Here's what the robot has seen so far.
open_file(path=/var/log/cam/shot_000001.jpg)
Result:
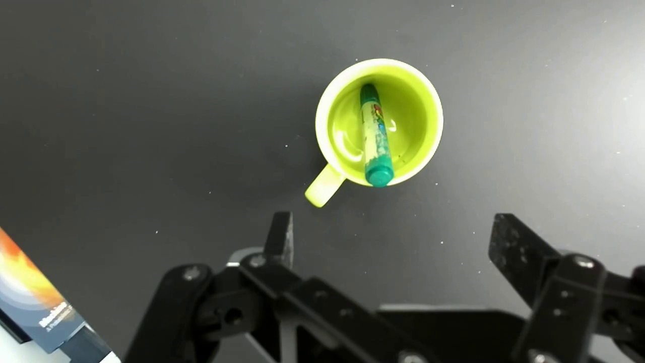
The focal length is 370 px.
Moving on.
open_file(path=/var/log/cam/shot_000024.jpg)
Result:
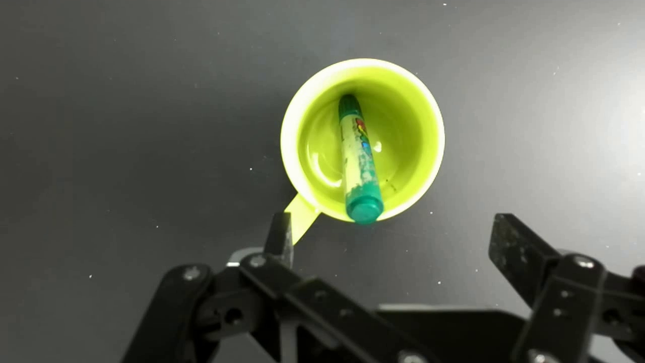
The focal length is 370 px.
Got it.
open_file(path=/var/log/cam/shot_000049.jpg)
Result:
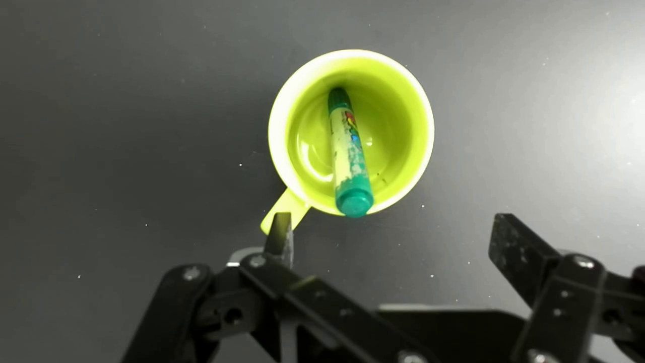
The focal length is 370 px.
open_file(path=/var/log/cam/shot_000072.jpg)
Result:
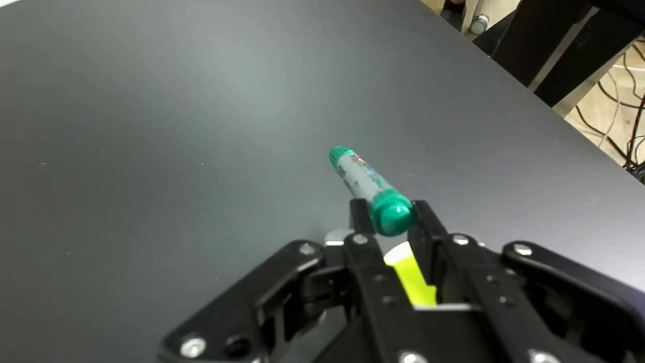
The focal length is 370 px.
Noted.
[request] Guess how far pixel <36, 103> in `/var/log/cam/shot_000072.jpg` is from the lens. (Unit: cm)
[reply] Around 42.5 cm
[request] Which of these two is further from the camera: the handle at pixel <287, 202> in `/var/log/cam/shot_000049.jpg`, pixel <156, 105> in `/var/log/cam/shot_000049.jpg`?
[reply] Pixel <156, 105> in `/var/log/cam/shot_000049.jpg`
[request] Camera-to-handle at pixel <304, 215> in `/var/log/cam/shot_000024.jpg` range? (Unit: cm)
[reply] Around 21.0 cm
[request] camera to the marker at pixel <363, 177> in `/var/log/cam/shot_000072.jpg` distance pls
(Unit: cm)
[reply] Around 19.5 cm
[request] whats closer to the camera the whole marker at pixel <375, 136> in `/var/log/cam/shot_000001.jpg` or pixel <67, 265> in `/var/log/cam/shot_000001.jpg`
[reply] The whole marker at pixel <375, 136> in `/var/log/cam/shot_000001.jpg`
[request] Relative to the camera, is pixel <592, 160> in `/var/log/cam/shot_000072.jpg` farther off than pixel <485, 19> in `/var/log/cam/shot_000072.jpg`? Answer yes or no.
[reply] No
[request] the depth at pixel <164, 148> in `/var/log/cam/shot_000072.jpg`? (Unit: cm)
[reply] Around 39.6 cm
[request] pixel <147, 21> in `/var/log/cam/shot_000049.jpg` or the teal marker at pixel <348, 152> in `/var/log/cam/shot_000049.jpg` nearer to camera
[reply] The teal marker at pixel <348, 152> in `/var/log/cam/shot_000049.jpg`
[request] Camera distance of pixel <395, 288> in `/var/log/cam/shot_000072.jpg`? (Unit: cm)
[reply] Around 9.5 cm
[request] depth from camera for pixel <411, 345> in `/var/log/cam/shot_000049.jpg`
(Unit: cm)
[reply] Around 7.3 cm
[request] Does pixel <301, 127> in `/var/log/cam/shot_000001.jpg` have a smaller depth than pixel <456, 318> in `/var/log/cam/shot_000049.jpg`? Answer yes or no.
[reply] No
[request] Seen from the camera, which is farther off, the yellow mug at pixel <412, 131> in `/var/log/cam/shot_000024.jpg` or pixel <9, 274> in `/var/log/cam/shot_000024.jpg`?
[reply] Pixel <9, 274> in `/var/log/cam/shot_000024.jpg`
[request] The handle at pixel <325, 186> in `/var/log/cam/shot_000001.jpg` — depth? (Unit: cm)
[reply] Around 27.3 cm
